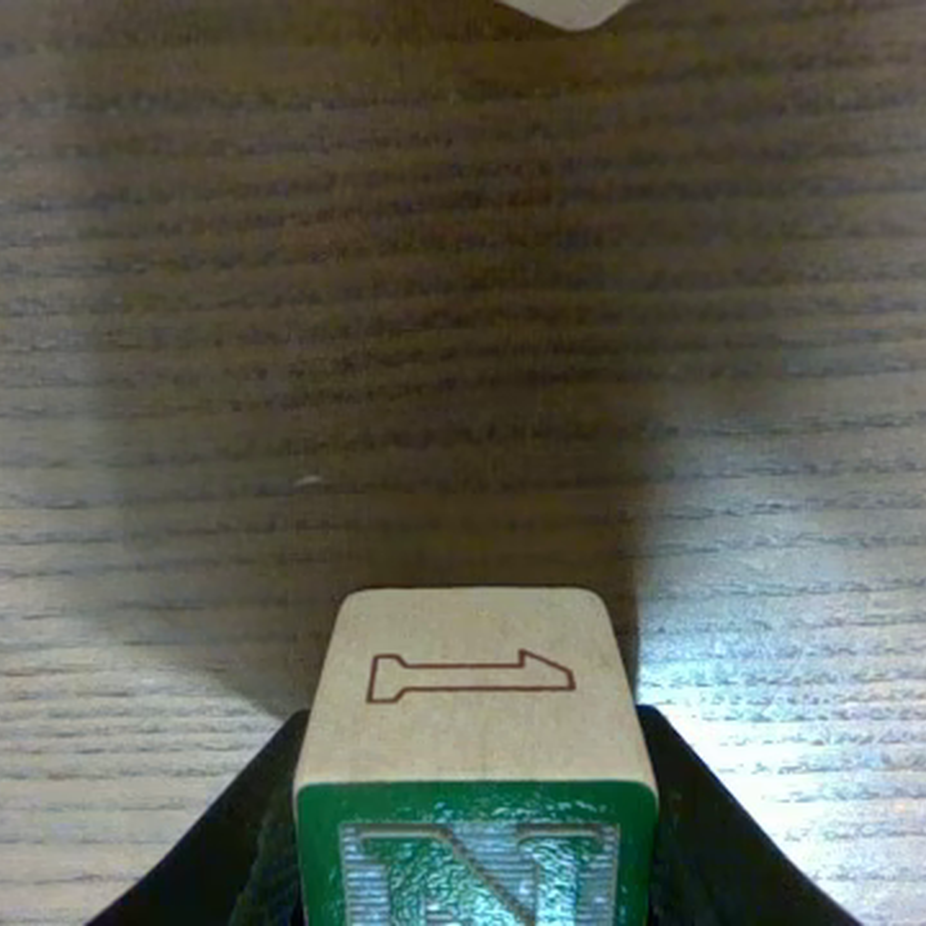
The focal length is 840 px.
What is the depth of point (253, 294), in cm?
8.3
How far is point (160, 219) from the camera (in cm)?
8.0
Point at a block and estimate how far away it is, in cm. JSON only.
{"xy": [472, 780], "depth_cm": 6.7}
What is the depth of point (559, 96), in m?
0.076
